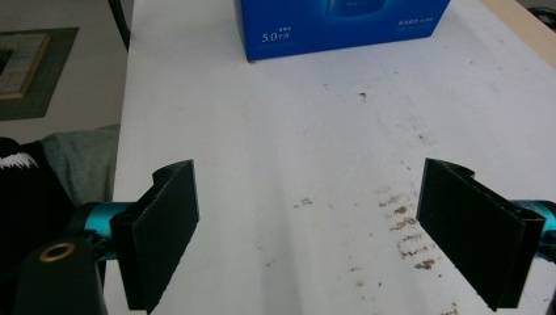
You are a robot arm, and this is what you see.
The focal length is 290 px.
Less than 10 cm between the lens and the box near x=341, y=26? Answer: No.
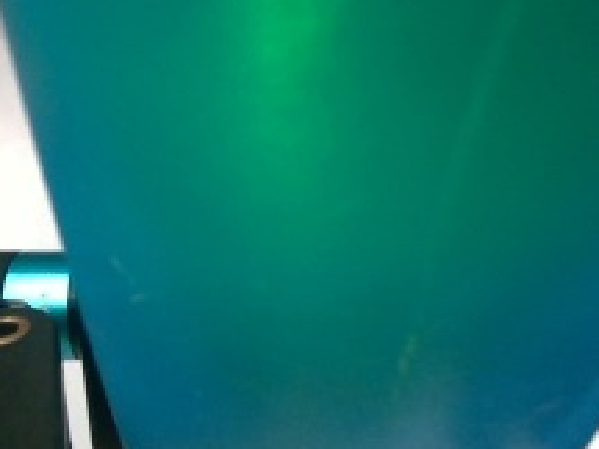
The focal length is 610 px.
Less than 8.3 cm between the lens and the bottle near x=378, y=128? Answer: Yes.
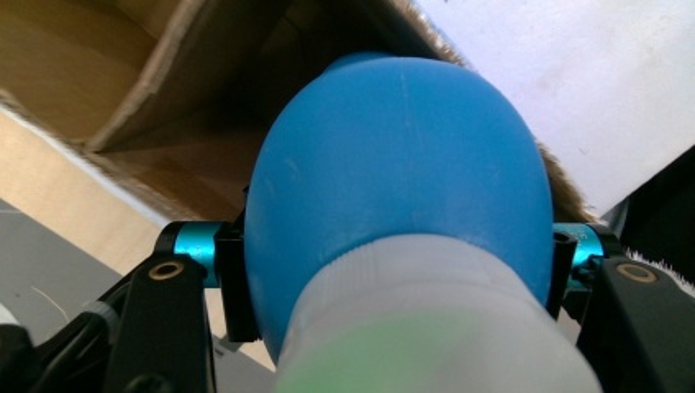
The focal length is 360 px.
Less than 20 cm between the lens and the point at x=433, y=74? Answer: Yes.
